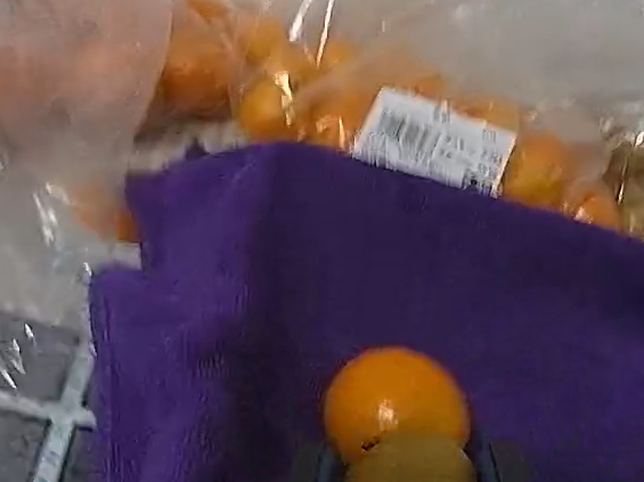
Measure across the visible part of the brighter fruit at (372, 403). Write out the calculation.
Real span ≈ 3.2 cm
Edges: (322, 411), (459, 390)
Apparent span = √((459 - 322)² + (411 - 390)²) = 139 px
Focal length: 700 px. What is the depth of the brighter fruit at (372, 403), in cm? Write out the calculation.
Depth = focal length · real span / apparent span = 700 · 3.2 / 139 = 16.1 cm
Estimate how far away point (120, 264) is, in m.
0.164
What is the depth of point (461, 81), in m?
0.288
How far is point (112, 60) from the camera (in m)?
0.215
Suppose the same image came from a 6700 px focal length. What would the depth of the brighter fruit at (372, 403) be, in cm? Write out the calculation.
Depth = focal length · real span / apparent span = 6700 · 3.2 / 139 = 154.2 cm
